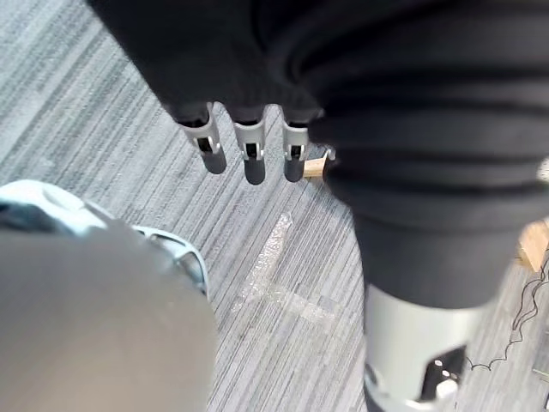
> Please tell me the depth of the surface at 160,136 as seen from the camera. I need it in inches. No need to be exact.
19in
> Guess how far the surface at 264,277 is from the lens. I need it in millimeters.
613mm
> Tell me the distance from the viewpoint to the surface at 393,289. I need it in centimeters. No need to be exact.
6cm
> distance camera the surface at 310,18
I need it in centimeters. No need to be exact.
5cm
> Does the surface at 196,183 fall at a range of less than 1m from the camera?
yes
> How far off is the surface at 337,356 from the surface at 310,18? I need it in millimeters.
873mm
